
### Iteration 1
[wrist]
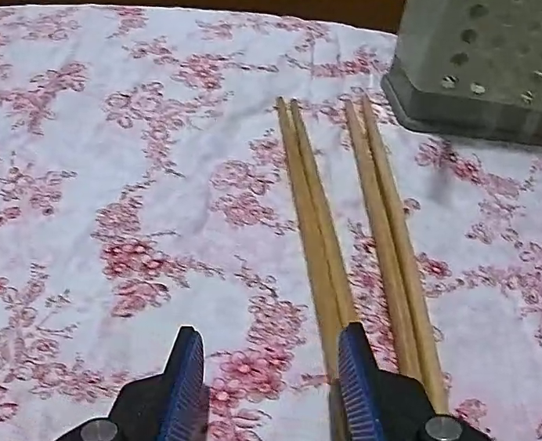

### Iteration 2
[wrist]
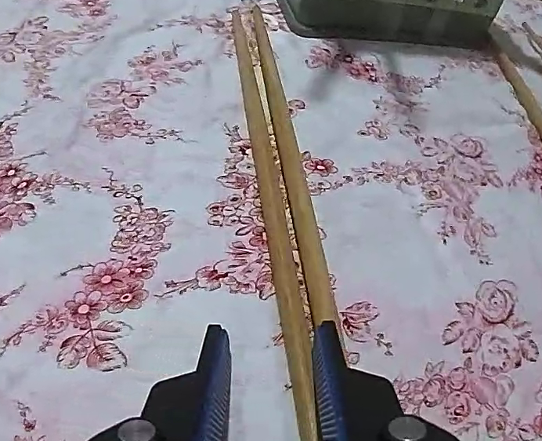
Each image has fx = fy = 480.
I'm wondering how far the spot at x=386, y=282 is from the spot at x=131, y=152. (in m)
0.103 m
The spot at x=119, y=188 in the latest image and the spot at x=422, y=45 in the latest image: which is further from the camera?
The spot at x=422, y=45 in the latest image
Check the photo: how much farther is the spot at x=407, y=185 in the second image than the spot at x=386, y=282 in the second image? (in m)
0.029 m
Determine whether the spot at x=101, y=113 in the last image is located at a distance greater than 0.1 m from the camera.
Yes
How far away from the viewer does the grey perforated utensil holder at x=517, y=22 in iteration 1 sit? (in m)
0.209 m
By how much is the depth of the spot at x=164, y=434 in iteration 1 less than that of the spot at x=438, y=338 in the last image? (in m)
0.063 m
